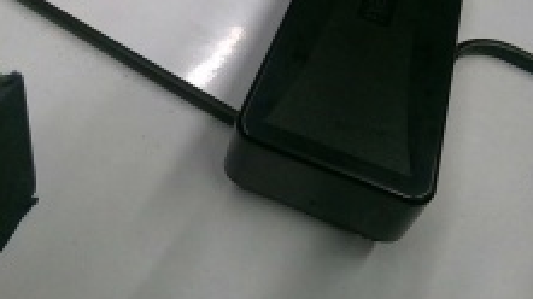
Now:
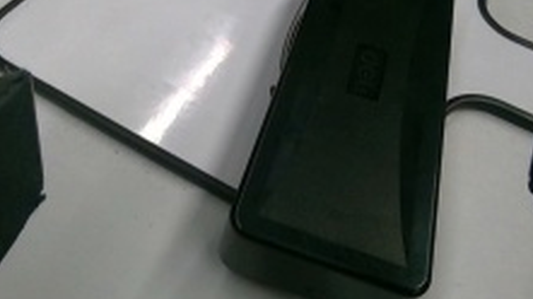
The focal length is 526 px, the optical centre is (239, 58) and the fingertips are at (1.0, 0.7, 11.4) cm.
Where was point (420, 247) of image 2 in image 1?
[426, 159]
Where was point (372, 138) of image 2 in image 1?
[381, 60]
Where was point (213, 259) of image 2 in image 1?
[218, 176]
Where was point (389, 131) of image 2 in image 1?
[399, 55]
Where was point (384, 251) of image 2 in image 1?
[389, 162]
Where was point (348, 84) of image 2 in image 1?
[359, 11]
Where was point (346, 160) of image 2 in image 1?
[354, 78]
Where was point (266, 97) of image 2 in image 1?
[276, 24]
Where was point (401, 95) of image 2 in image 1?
[412, 22]
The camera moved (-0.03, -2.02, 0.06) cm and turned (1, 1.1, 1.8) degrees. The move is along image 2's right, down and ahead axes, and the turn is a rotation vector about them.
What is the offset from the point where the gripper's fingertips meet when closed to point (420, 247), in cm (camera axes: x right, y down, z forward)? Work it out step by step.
Same point in image 1: (426, 159)
Lens distortion: small
With the camera's turn undone = (426, 159) rotated by (-1, -1.1, -1.8) degrees = (419, 162)
Disparity in y = 162 - 247 = -85 px
Pixels from centre = 162 - 58 = 104 px
Depth = (focal length * move down - pixels from centre * move ahead) / disparity = (526 * (-2.02) - 104 * 0.06) / (-85) = (-1062.52 - 6.24) / (-85) = -1068.76 / (-85) = 12.6 cm
Right of the camera = (x - centre x) * depth / focal length = (420 - 239) * 12.6 / 526 = 4.3 cm
Down from the camera = (y - centre y) * depth / focal length = (247 - 58) * 12.6 / 526 = 4.5 cm
Offset = (right, down, depth) - fingertips = (4.3, 4.5, 12.6) - (1.0, 0.7, 11.4) = (3.3, 3.8, 1.2) cm
Between the fingers? no
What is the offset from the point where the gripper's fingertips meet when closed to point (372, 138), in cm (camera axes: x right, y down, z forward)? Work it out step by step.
Same point in image 1: (381, 60)
Lens distortion: small
With the camera's turn undone = (381, 60) rotated by (-1, -1.1, -1.8) degrees = (370, 65)
Disparity in y = 65 - 138 = -73 px
Pixels from centre = 65 - 58 = 7 px
Depth = (focal length * move down - pixels from centre * move ahead) / disparity = (526 * (-2.02) - 7 * 0.06) / (-73) = (-1062.52 - 0.42) / (-73) = -1062.94 / (-73) = 14.6 cm
Right of the camera = (x - centre x) * depth / focal length = (372 - 239) * 14.6 / 526 = 3.7 cm
Down from the camera = (y - centre y) * depth / focal length = (138 - 58) * 14.6 / 526 = 2.2 cm
Offset = (right, down, depth) - fingertips = (3.7, 2.2, 14.6) - (1.0, 0.7, 11.4) = (2.7, 1.5, 3.2) cm
Between the fingers? no
